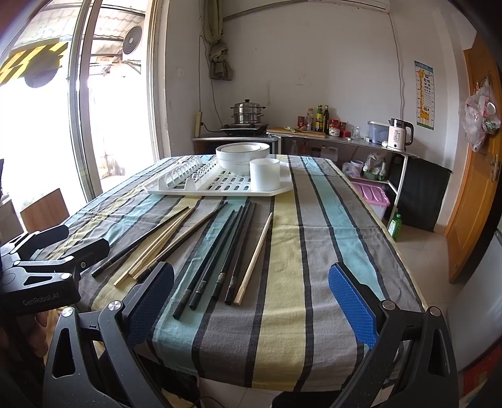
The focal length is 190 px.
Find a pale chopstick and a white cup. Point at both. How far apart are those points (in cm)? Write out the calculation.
Pale chopstick: at (241, 291), depth ≈ 20.0 cm
White cup: at (265, 170), depth ≈ 39.7 cm
Gap across the image ≈ 17.7 cm
Depth gap = 39.7 - 20.0 = 19.7 cm
Total distance = sqrt(gap across the image^2 + depth gap^2) = sqrt(17.7^2 + 19.7^2) = 26.5 cm
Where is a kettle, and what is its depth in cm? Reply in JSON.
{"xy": [396, 142], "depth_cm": 101.7}
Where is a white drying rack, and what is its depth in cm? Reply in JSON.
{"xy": [206, 179], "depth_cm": 50.4}
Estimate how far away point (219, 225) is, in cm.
32.4
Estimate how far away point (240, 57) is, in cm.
148.0
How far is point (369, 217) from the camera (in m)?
0.334
